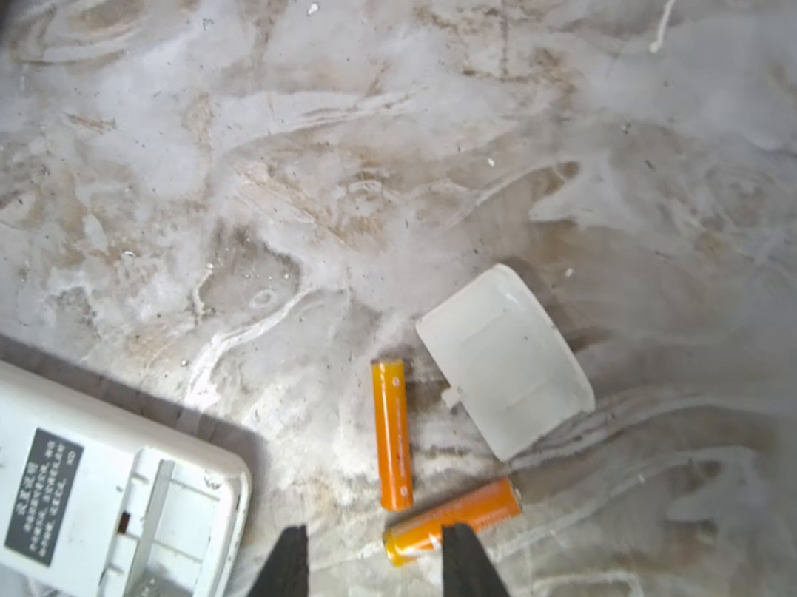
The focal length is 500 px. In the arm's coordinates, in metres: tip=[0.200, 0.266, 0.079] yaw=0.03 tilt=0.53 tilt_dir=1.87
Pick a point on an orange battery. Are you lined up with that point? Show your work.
Orange battery: at (392, 436)
Going straight down, the gripper lands at: (400, 454)
Error right in the picture ≈ -0.003 m
Error up in the picture ≈ 0.005 m
Picture right, in the arm's axes = (cos(yaw), sin(yaw)) = (cos(0.03), sin(0.03)) = (1.000, 0.030)
Picture up, in the arm's axes = (-sin(yaw), cos(yaw)) = (-0.030, 1.000)
Move = error right × picture right + error up × picture up = -0.003 × (1.000, 0.030) + 0.005 × (-0.030, 1.000) = (-0.003, 0.005) m
New position = tip + move = (0.200, 0.266) + (-0.003, 0.005) = (0.197, 0.271) m
Distance to move = √((-0.003)² + 0.005²) = 0.006 m
Lined up (within 0.02 m)? 0.006 < 0.02, so yes
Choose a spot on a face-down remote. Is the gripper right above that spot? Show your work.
Face-down remote: at (46, 481)
Going straight down, the gripper lands at: (400, 454)
Error right in the picture ≈ -0.109 m
Error up in the picture ≈ -0.009 m
Picture right, in the arm's axes = (cos(yaw), sin(yaw)) = (cos(0.03), sin(0.03)) = (1.000, 0.030)
Picture up, in the arm's axes = (-sin(yaw), cos(yaw)) = (-0.030, 1.000)
Move = error right × picture right + error up × picture up = -0.109 × (1.000, 0.030) + (-0.009) × (-0.030, 1.000) = (-0.109, -0.012) m
New position = tip + move = (0.200, 0.266) + (-0.109, -0.012) = (0.091, 0.254) m
Distance to move = √((-0.109)² + (-0.012)²) = 0.110 m
Lined up (within 0.02 m)? 0.110 ≥ 0.02, so no
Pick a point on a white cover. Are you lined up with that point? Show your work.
White cover: at (508, 358)
Going straight down, the gripper lands at: (400, 454)
Error right in the picture ≈ 0.033 m
Error up in the picture ≈ 0.027 m
Picture right, in the arm's axes = (cos(yaw), sin(yaw)) = (cos(0.03), sin(0.03)) = (1.000, 0.030)
Picture up, in the arm's axes = (-sin(yaw), cos(yaw)) = (-0.030, 1.000)
Move = error right × picture right + error up × picture up = 0.033 × (1.000, 0.030) + 0.027 × (-0.030, 1.000) = (0.032, 0.028) m
New position = tip + move = (0.200, 0.266) + (0.032, 0.028) = (0.232, 0.294) m
Distance to move = √(0.032² + 0.028²) = 0.043 m
Lined up (within 0.02 m)? 0.043 ≥ 0.02, so no
